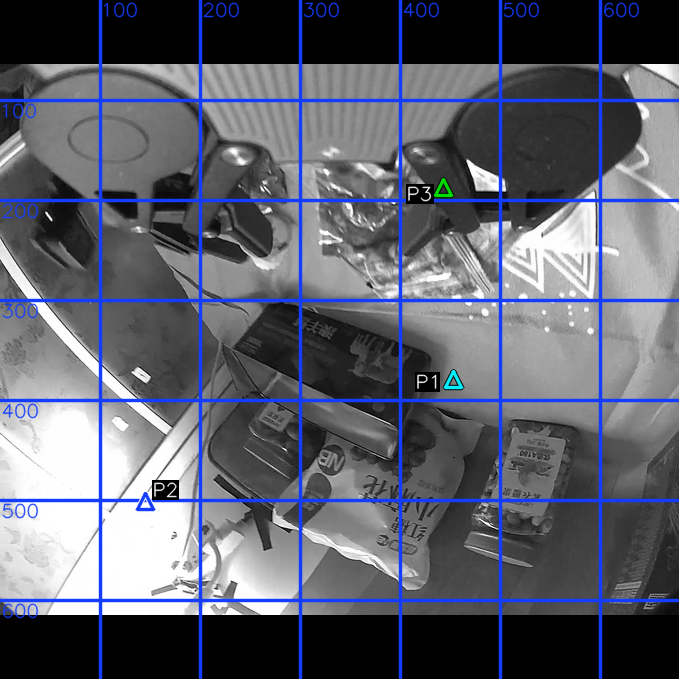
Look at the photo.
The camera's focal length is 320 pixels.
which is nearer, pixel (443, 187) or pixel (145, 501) Pixel (443, 187)
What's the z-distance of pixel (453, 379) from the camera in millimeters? ~316 millimeters
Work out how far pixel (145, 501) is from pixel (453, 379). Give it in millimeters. ~703 millimeters
